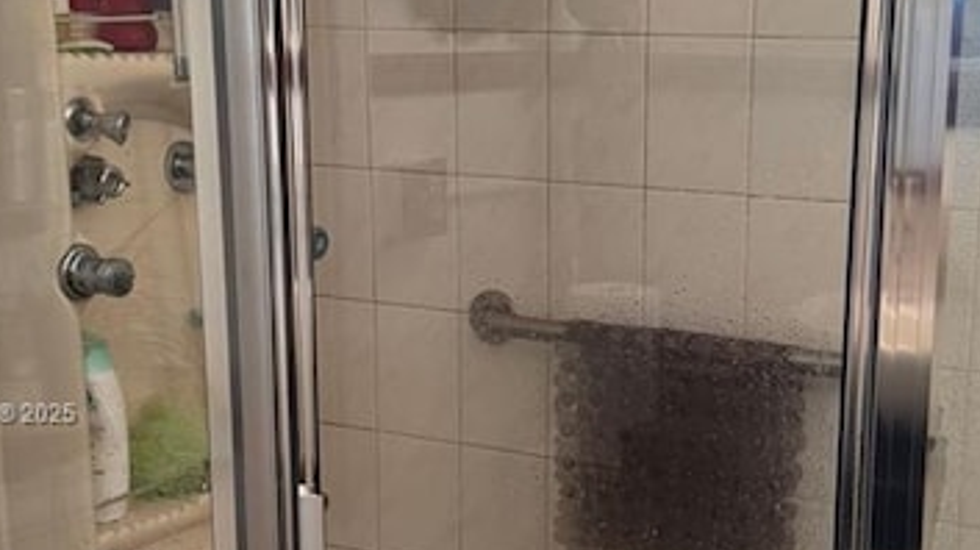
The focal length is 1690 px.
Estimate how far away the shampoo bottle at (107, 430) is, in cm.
173.5
